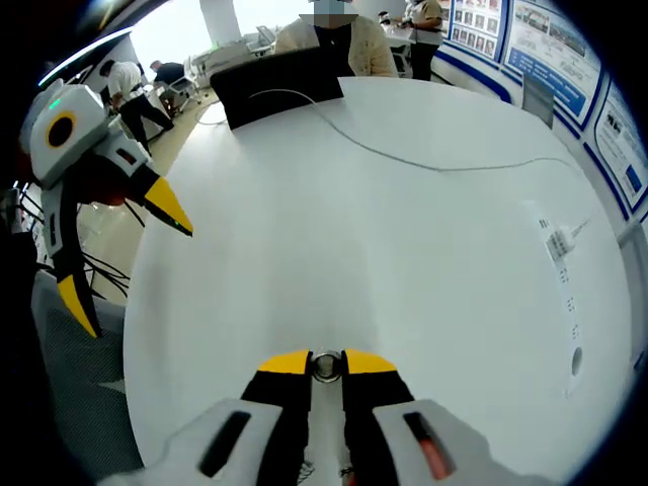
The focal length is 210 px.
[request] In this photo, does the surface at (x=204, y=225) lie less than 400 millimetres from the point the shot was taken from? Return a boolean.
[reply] True
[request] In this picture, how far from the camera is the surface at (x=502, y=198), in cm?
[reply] 21.0 centimetres.
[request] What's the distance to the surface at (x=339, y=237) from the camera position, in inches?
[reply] 7.9 inches.
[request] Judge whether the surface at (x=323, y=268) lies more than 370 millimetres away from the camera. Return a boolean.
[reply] False
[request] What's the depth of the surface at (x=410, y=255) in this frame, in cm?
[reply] 18.6 centimetres.
